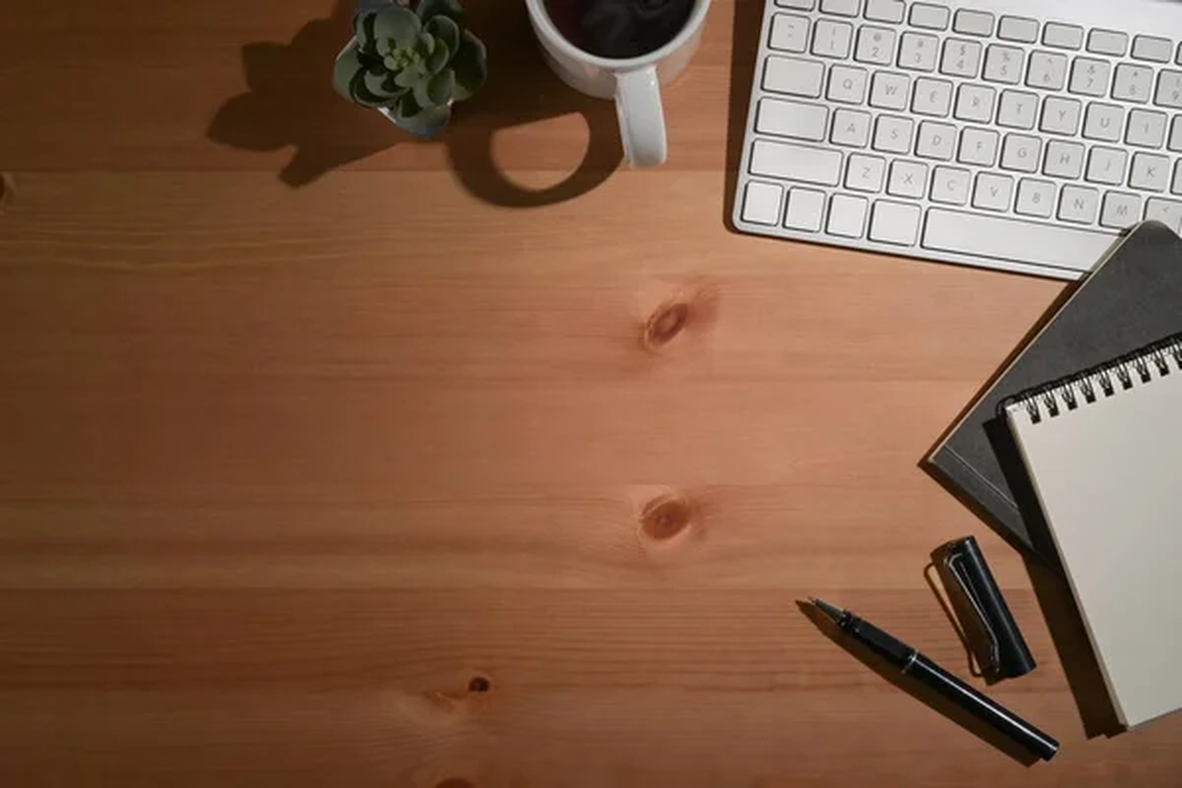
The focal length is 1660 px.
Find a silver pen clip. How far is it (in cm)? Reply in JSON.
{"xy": [976, 601], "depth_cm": 72.3}
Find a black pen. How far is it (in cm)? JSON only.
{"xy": [940, 680], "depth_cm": 71.7}
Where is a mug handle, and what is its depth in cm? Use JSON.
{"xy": [641, 117], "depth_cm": 65.2}
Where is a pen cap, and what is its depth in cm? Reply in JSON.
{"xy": [984, 609], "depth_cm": 72.1}
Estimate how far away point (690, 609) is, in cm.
72.8
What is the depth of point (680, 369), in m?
0.73
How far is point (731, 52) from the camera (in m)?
0.73
